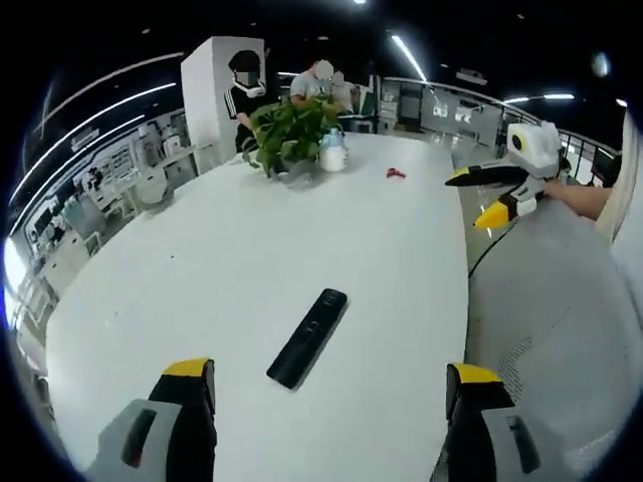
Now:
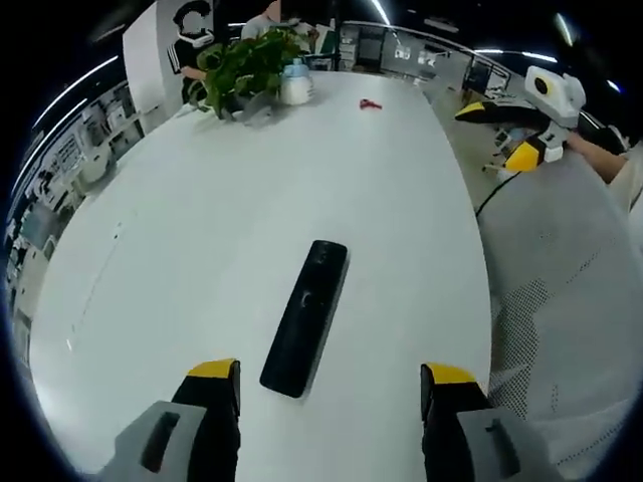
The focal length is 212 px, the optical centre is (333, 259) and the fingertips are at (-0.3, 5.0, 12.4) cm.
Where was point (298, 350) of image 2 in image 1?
[299, 357]
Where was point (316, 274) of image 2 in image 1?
[323, 311]
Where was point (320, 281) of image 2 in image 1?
[325, 316]
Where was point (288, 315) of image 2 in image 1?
[297, 334]
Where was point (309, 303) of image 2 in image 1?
[314, 329]
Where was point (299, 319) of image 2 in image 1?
[305, 338]
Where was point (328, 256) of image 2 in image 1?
[333, 300]
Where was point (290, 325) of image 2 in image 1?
[297, 341]
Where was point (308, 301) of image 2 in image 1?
[314, 327]
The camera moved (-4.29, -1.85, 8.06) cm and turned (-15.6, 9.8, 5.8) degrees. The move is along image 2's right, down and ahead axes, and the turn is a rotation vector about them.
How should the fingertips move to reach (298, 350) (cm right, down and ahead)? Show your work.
In image 1: (299, 357)
Lens distortion: too large to triangulate
Depth: about 15.9 cm
Right of the camera: about -2.8 cm
Down from the camera: about 7.4 cm
From the fingertips = (right, down, depth) - fingertips = (-2.8, 7.4, 15.9) - (-0.3, 5.0, 12.4) = (-2.5, 2.4, 3.5) cm
If I closed now, would that point be between the fingertips? no
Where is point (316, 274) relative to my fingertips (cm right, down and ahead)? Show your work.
In image 1: (323, 311)
Lens distortion: small
Corrected for the turn = (323, 311) rotated by (15.6, -9.8, -5.8) degrees = (289, 255)
Disparity in x = 289 - 316 = -27 px
Pixels from centre = 289 - 333 = -44 px
Depth = (focal length * move right - pixels from centre * move ahead) / disparity = (212 * (-4.29) - (-44) * 8.06) / (-27) = (-909.48 - (-354.64)) / (-27) = -554.84 / (-27) = 20.5 cm
Right of the camera = (x - centre x) * depth / focal length = (316 - 333) * 20.5 / 212 = -1.6 cm
Down from the camera = (y - centre y) * depth / focal length = (274 - 259) * 20.5 / 212 = 1.5 cm
From the fingertips = (right, down, depth) - fingertips = (-1.6, 1.5, 20.5) - (-0.3, 5.0, 12.4) = (-1.3, -3.5, 8.1) cm
If I closed now, would that point be between the fingertips? no
